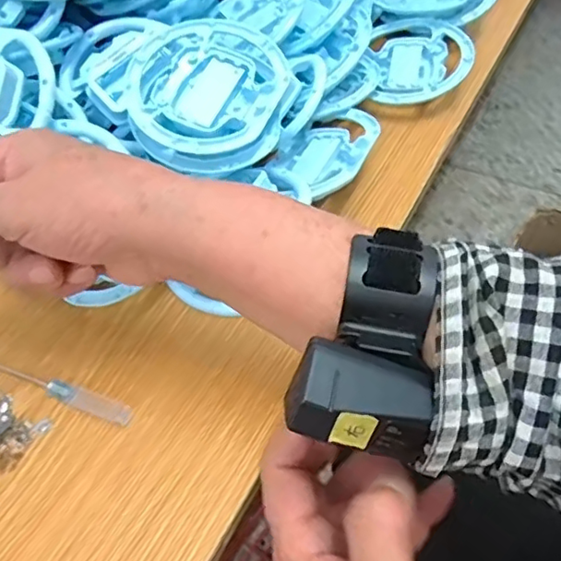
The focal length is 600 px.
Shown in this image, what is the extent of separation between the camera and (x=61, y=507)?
0.307 metres

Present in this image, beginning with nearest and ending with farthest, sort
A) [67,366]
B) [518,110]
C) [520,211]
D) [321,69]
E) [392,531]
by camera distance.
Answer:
[392,531], [67,366], [321,69], [520,211], [518,110]

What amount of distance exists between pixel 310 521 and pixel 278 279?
10.1 cm

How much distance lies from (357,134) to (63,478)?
0.297 metres

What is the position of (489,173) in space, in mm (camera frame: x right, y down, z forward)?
(533, -272, 1520)

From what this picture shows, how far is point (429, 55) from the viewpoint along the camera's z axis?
51.5 centimetres

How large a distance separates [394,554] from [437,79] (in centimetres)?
39.3

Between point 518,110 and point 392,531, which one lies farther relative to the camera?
point 518,110

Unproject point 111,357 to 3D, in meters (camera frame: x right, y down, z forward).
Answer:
(-0.101, 0.046, 0.357)

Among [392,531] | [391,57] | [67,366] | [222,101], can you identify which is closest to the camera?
[392,531]

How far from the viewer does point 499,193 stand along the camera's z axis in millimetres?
1469

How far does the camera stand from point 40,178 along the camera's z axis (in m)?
0.261

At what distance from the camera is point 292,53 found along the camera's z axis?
0.455 meters

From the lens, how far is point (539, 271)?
0.745 ft

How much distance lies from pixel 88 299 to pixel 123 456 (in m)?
0.099

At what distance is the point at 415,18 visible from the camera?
0.521m

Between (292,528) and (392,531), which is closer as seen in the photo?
(392,531)

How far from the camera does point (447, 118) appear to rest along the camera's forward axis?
0.497 metres

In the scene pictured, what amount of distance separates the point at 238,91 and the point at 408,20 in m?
0.217

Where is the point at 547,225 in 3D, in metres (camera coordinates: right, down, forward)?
(0.380, -0.078, 0.848)

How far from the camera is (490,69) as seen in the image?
547 mm

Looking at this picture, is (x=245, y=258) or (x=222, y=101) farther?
(x=222, y=101)

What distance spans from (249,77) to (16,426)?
0.257 m
